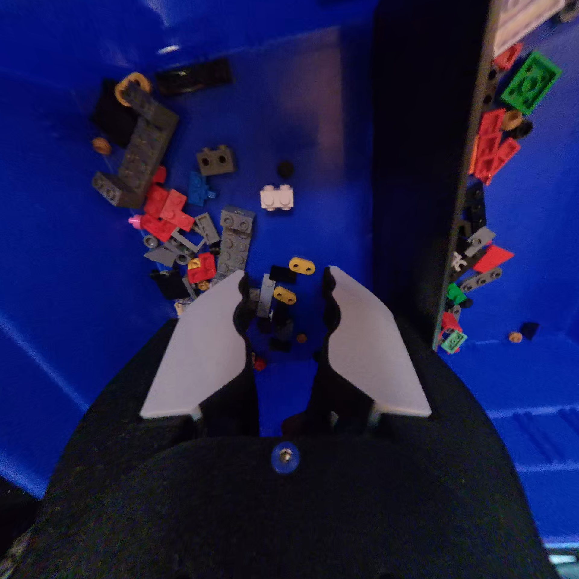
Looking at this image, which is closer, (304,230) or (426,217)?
(426,217)

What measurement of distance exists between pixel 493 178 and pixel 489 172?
0.40 inches

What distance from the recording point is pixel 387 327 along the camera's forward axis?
0.285 ft

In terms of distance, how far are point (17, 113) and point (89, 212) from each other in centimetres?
3.8

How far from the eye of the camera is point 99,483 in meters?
0.049

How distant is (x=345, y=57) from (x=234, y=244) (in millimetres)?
99

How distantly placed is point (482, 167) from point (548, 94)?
0.034 metres

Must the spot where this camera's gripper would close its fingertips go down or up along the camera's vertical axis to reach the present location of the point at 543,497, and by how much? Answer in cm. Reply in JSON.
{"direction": "down", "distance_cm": 10.5}

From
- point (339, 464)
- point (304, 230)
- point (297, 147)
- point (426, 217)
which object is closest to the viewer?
point (339, 464)

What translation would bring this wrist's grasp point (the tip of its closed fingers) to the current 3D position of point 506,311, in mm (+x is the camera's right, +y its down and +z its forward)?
(148, 25, 21)

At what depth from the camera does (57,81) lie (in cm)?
9.9

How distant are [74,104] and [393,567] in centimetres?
18.2

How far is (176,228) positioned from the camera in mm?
135

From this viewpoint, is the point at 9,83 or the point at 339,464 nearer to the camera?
the point at 339,464

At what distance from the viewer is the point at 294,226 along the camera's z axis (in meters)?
0.139

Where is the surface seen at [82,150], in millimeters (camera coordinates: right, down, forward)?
(-94, -64, 111)

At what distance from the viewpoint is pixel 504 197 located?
5.07 inches

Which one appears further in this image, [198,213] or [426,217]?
[198,213]

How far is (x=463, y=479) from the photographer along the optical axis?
49mm

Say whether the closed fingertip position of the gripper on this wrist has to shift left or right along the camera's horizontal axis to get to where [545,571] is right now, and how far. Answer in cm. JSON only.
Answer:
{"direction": "right", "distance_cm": 4.3}

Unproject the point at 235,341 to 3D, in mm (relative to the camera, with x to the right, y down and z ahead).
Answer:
(-18, 17, 82)

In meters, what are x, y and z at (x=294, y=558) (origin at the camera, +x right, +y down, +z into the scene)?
(0.001, 0.042, 0.038)

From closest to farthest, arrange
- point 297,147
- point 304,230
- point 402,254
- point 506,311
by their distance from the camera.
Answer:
point 402,254 → point 297,147 → point 304,230 → point 506,311

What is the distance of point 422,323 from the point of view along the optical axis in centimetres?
8.5

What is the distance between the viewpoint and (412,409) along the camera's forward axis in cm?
6.2

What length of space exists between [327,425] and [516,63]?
0.579ft

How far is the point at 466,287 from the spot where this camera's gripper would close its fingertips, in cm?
11.1
